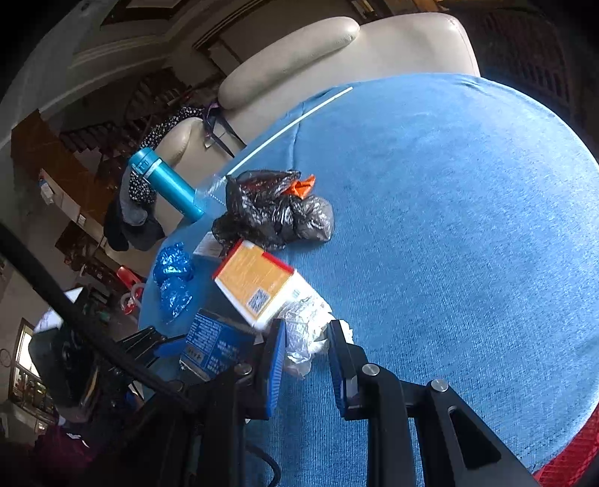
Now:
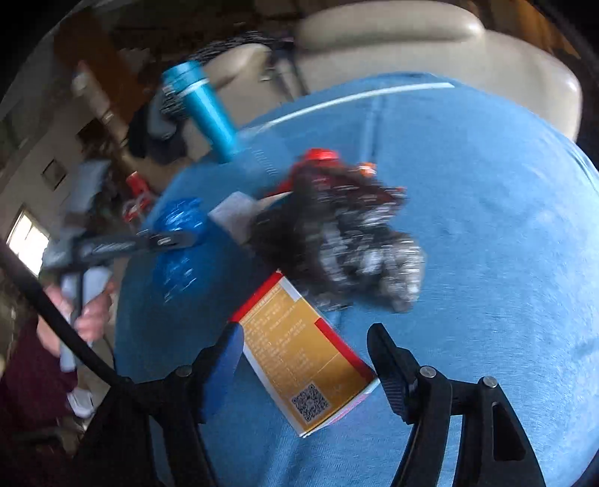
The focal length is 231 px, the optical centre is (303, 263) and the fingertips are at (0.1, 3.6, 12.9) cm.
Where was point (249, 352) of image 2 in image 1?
[225, 288]
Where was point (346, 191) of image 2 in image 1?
[261, 184]
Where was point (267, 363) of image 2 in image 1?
[234, 289]
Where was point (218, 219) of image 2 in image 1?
[199, 252]
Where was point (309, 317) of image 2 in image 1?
[258, 253]
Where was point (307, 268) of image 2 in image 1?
[246, 230]
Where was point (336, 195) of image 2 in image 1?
[254, 188]
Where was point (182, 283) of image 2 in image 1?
[182, 301]
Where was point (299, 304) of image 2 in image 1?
[253, 249]
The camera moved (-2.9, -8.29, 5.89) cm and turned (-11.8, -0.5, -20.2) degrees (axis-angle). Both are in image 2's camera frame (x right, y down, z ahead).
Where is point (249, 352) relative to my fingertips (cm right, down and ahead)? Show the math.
In image 1: (225, 288)
Lens distortion: small
Corrected for the turn = (225, 288) rotated by (11.8, 0.5, 20.2) degrees = (231, 213)
Parallax in y = 213 - 352 = -139 px
Pixels from centre = 213 - 263 = -50 px
Depth = (focal length * move down - pixels from centre * move ahead) / parallax = (231 * (-8.29) - (-50) * 5.89) / (-139) = (-1914.99 - (-294.5)) / (-139) = -1620.49 / (-139) = 11.7 cm
Right of the camera: about -3.0 cm
Down from the camera: about 4.8 cm
From the fingertips = (right, down, depth) - fingertips = (-3.0, 4.8, 11.7) - (0.1, 3.6, 12.9) = (-3.1, 1.2, -1.2) cm
If I closed now, would that point be between the fingertips? maybe
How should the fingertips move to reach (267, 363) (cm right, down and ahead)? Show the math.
In image 1: (234, 289)
Lens distortion: small
Corrected for the turn = (234, 289) rotated by (11.8, 0.5, 20.2) degrees = (239, 217)
Parallax in y = 217 - 363 = -146 px
Pixels from centre = 217 - 263 = -46 px
Depth = (focal length * move down - pixels from centre * move ahead) / parallax = (231 * (-8.29) - (-46) * 5.89) / (-146) = (-1914.99 - (-270.94)) / (-146) = -1644.05 / (-146) = 11.3 cm
Right of the camera: about -1.9 cm
Down from the camera: about 5.2 cm
From the fingertips = (right, down, depth) - fingertips = (-1.9, 5.2, 11.3) - (0.1, 3.6, 12.9) = (-2.0, 1.6, -1.6) cm
If I closed now, would that point be between the fingertips? maybe
